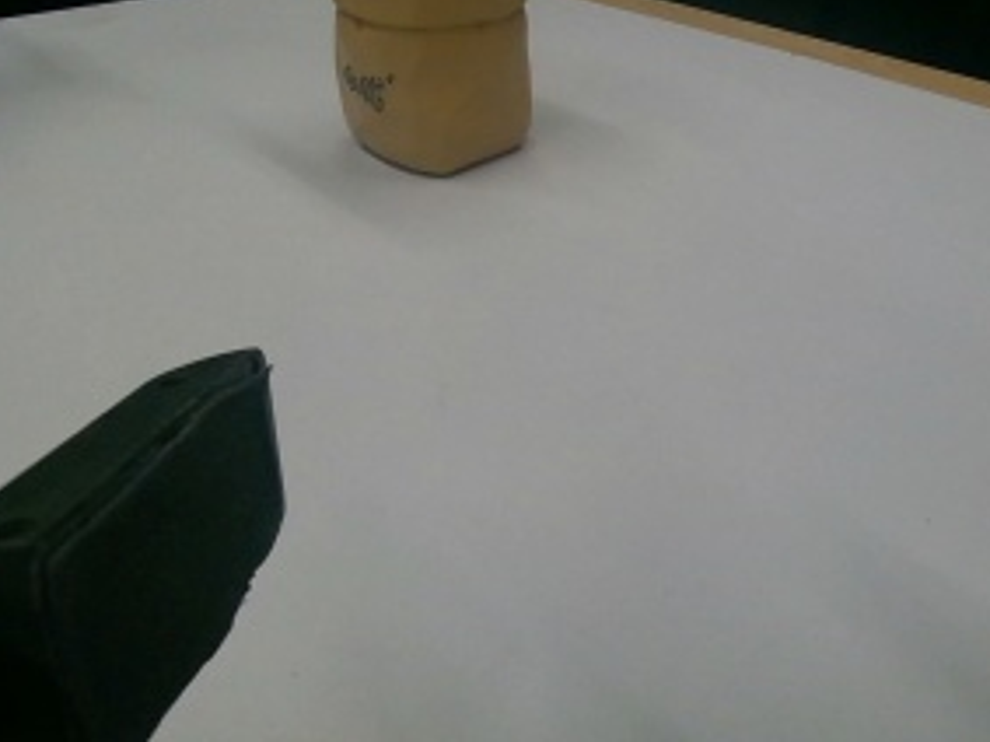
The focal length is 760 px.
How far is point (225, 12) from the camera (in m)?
0.506
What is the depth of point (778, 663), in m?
0.142
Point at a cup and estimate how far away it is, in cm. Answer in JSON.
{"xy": [435, 22], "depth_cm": 27.2}
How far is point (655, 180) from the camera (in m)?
0.309
